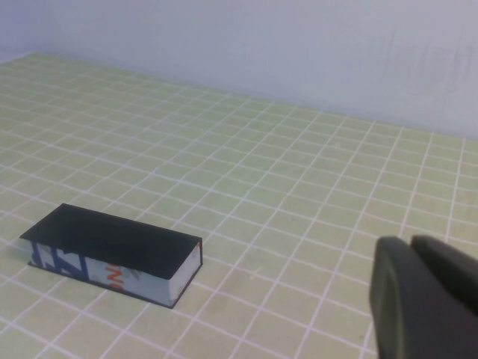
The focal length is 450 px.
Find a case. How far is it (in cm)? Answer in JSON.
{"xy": [112, 254], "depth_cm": 43.8}
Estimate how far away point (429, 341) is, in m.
0.067
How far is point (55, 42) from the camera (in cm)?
110.3
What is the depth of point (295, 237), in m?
0.551
